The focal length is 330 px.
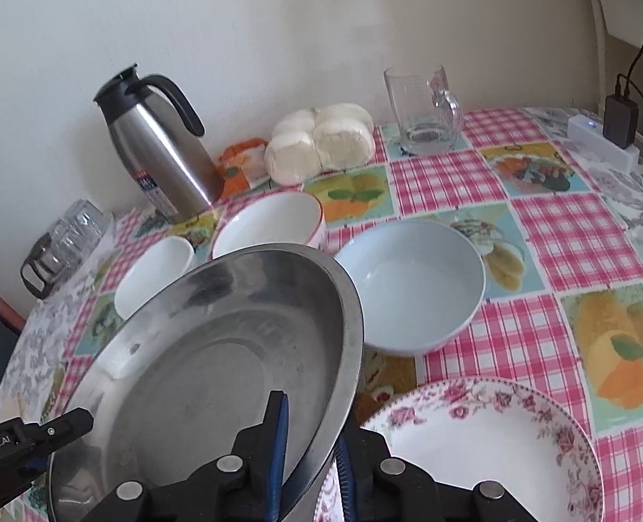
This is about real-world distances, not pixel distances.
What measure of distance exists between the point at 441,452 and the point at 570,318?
15.1 cm

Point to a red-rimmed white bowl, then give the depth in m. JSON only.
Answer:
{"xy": [269, 225], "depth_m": 0.344}

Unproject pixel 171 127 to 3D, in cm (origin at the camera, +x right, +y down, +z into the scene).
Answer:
(-22.3, -21.4, 43.9)

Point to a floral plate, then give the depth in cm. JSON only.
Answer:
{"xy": [484, 473], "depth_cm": 15.6}

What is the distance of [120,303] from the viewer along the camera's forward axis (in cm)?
32.0

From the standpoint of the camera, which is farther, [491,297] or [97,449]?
[491,297]

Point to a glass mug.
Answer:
[423, 105]

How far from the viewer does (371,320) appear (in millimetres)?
235

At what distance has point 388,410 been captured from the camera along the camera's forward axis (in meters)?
0.184

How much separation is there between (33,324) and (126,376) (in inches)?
24.54

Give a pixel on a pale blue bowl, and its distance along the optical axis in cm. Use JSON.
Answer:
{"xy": [411, 287], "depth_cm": 24.5}

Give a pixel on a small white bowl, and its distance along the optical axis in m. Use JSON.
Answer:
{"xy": [153, 281], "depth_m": 0.371}

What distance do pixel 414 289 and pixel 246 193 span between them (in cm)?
33.4

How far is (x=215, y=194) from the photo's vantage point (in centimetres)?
52.3

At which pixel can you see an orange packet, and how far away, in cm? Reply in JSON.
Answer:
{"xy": [240, 165], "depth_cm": 47.7}

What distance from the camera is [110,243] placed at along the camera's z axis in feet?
1.971

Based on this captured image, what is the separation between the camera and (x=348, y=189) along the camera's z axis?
405mm

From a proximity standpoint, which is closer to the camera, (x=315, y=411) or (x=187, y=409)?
(x=315, y=411)

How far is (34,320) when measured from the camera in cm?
55.0

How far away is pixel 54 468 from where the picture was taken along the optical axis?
133mm

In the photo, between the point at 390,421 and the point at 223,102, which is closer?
the point at 390,421

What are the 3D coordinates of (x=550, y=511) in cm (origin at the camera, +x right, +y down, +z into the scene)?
(14.6, 14.2, 11.8)

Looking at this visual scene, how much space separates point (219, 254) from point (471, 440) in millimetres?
266
